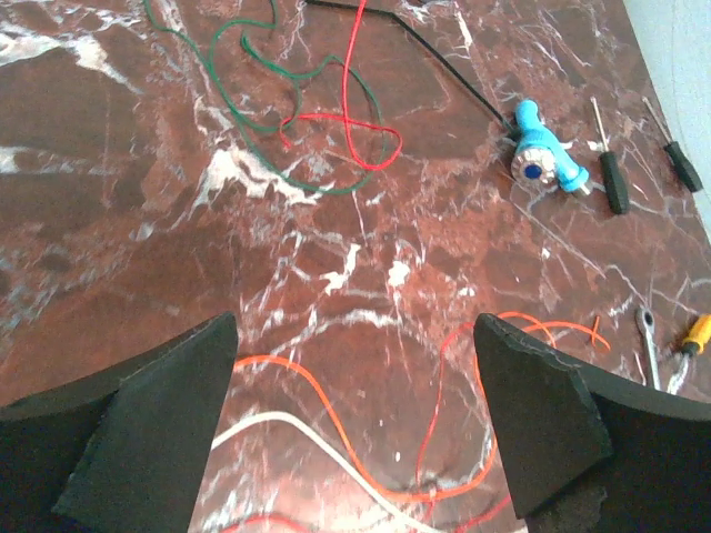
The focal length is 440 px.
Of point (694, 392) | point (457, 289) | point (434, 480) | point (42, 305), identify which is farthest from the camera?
point (694, 392)

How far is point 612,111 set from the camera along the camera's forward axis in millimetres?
526

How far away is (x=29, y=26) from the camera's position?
0.746 ft

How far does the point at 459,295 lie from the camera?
334mm

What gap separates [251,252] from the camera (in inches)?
10.26

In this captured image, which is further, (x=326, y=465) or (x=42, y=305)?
(x=326, y=465)

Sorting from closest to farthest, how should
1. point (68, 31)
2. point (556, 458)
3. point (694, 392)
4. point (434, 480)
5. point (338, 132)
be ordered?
point (556, 458)
point (68, 31)
point (434, 480)
point (338, 132)
point (694, 392)

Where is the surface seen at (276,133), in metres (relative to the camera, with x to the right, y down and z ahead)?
(-0.053, -0.089, 0.286)

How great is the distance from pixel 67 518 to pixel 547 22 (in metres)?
0.597

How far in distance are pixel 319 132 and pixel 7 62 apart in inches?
6.84

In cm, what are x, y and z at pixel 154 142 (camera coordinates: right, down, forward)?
(-11.5, -7.2, 24.6)

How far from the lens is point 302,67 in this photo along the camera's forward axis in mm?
310

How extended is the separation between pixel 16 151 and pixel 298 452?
214mm

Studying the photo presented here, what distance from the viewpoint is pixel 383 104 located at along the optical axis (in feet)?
1.117

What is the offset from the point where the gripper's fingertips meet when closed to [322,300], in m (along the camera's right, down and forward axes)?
(-0.015, 0.003, 0.127)

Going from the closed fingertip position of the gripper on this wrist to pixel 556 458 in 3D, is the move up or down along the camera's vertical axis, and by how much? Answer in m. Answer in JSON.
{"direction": "down", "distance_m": 0.022}

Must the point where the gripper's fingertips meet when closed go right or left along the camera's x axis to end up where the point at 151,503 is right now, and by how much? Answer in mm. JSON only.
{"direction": "left", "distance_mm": 37}

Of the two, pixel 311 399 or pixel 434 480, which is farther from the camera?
pixel 434 480

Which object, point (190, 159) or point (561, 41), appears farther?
point (561, 41)

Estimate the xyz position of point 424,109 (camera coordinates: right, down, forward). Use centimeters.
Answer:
(5.7, -13.3, 36.3)

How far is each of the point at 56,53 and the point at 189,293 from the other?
14.7cm

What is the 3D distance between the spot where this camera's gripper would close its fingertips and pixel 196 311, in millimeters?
120

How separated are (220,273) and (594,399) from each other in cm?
21.0

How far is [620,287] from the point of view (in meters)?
0.449

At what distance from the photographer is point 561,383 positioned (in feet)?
0.291

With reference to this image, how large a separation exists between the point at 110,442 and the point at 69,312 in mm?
164

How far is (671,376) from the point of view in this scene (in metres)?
0.458
